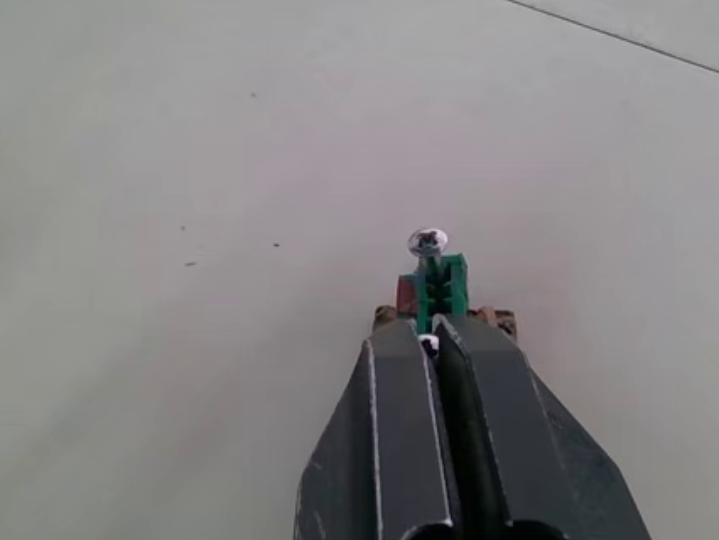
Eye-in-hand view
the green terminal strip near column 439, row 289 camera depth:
0.108 meters
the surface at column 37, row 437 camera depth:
0.122 meters
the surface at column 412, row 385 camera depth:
0.072 meters
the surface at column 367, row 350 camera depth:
0.081 meters
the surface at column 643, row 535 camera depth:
0.060 meters
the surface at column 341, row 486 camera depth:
0.063 meters
